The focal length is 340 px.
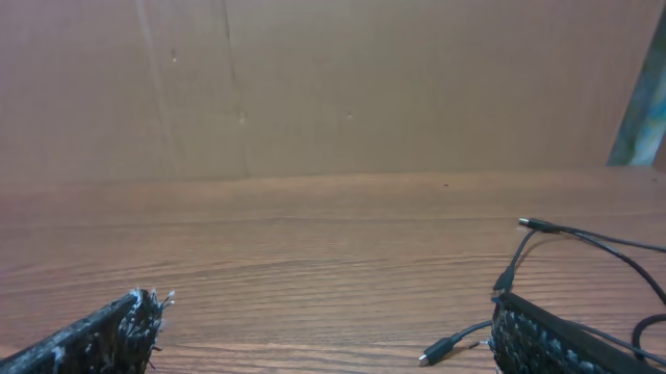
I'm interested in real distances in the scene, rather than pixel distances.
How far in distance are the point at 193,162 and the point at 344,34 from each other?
36.6 centimetres

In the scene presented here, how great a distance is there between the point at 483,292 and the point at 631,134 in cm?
49.9

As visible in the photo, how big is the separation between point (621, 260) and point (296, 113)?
501mm

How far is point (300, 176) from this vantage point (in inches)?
25.56

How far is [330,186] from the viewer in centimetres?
59.9

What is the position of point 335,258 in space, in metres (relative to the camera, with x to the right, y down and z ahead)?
(0.007, 0.090, 0.416)

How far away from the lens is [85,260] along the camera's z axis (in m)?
0.43

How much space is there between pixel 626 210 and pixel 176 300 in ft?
2.01

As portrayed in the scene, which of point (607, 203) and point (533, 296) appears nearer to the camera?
point (533, 296)

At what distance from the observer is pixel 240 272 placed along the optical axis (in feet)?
1.31

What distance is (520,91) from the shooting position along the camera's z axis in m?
0.57

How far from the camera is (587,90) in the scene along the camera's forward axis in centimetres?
57.0

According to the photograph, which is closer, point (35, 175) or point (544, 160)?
point (544, 160)

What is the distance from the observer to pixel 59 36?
0.56m

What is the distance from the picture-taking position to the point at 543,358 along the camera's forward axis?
0.07 m

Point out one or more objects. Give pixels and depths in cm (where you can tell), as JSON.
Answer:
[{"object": "cables", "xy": [589, 240]}, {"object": "brown cardboard wall", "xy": [333, 82], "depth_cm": 57.8}]

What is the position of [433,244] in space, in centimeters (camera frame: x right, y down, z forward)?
(13.2, 7.6, 43.1)
